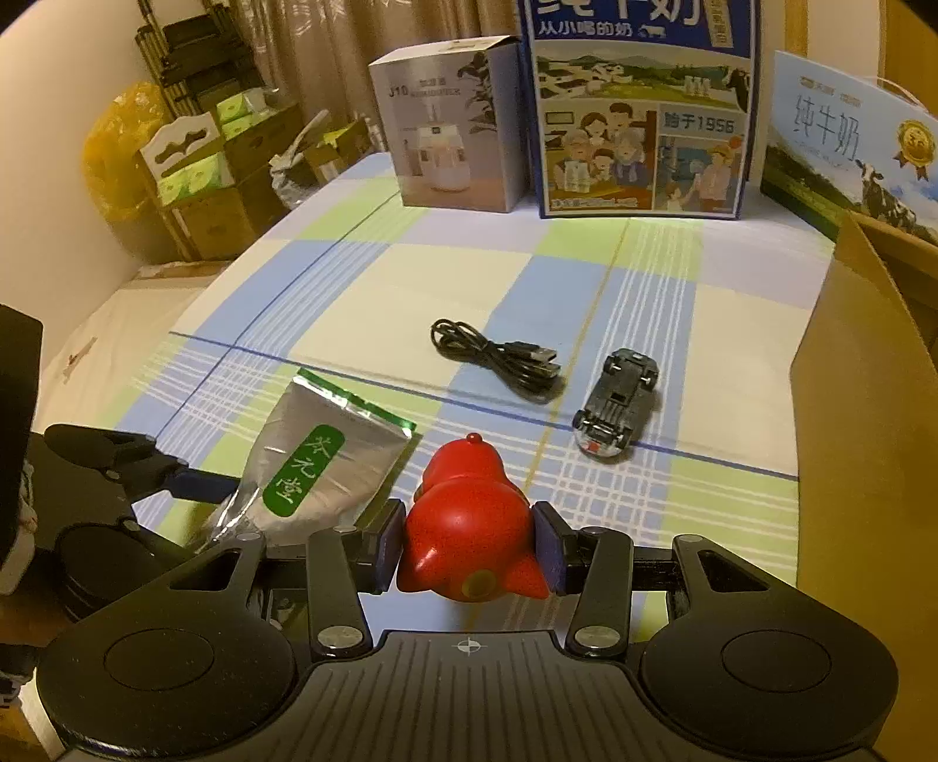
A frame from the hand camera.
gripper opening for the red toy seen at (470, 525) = 3.7 centimetres
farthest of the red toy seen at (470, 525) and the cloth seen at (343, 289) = the cloth
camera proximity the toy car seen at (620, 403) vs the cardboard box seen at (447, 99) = the toy car
